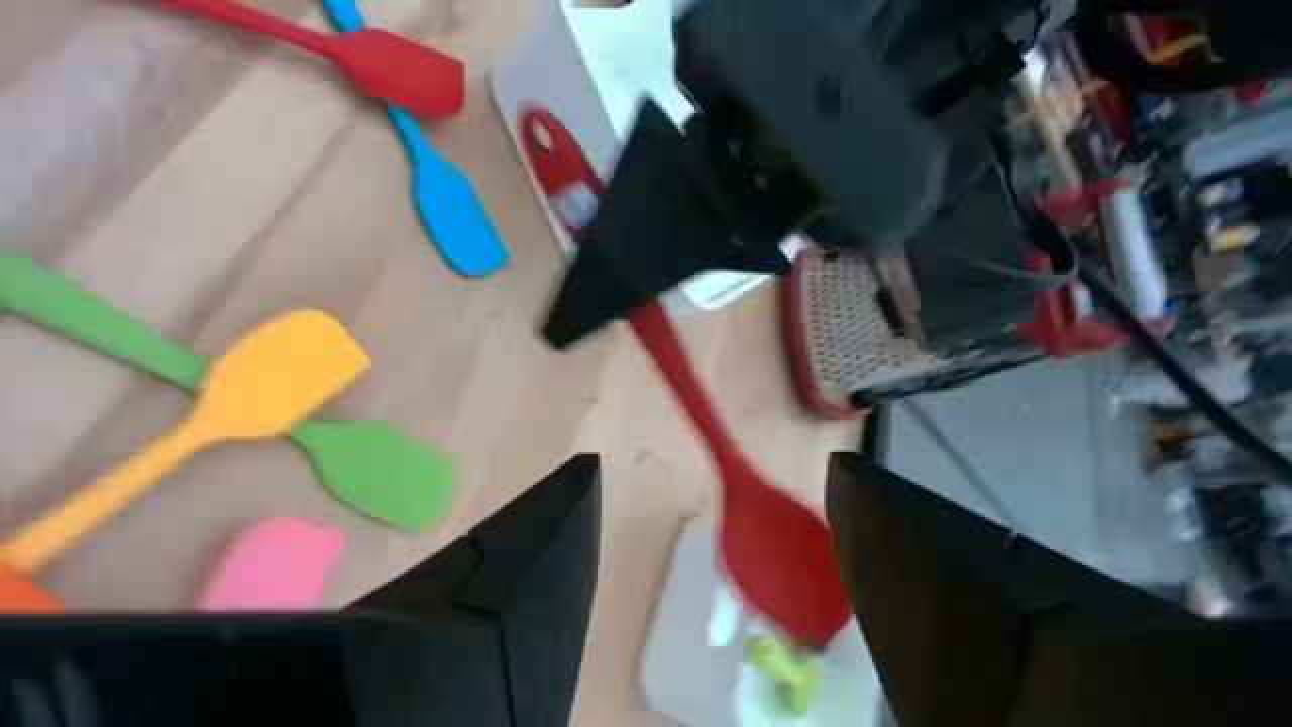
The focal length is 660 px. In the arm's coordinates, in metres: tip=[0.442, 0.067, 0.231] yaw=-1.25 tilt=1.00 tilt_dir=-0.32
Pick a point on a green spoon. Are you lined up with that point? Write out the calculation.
Green spoon: pixel (378, 471)
Going straight down, the gripper lands at: (303, 564)
Gap right in the image ≈ 0.029 m
Gap up in the image ≈ 0.044 m
Image right, in the arm's axes = (cos(yaw), sin(yaw)) = (cos(-1.25), sin(-1.25)) = (0.315, -0.949)
Image up, in the arm's axes = (-sin(yaw), cos(yaw)) = (0.949, 0.315)
Move = gap right × image right + gap up × image up = 0.029 × (0.315, -0.949) + 0.044 × (0.949, 0.315) = (0.051, -0.014) m
Goal = tip + move = (0.442, 0.067) + (0.051, -0.014) = (0.493, 0.053) m
Length of the move = √(0.051² + (-0.014)²) = 0.053 m
Lined up (within 0.02 m)? 0.053 ≥ 0.02, so no
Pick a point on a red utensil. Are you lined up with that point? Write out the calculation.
Red utensil: pixel (414, 77)
Going straight down, the gripper lands at: (303, 564)
Gap right in the image ≈ 0.005 m
Gap up in the image ≈ 0.245 m
Image right, in the arm's axes = (cos(yaw), sin(yaw)) = (cos(-1.25), sin(-1.25)) = (0.315, -0.949)
Image up, in the arm's axes = (-sin(yaw), cos(yaw)) = (0.949, 0.315)
Move = gap right × image right + gap up × image up = 0.005 × (0.315, -0.949) + 0.245 × (0.949, 0.315) = (0.234, 0.072) m
Goal = tip + move = (0.442, 0.067) + (0.234, 0.072) = (0.676, 0.139) m
Length of the move = √(0.234² + 0.072²) = 0.245 m
Lined up (within 0.02 m)? 0.245 ≥ 0.02, so no
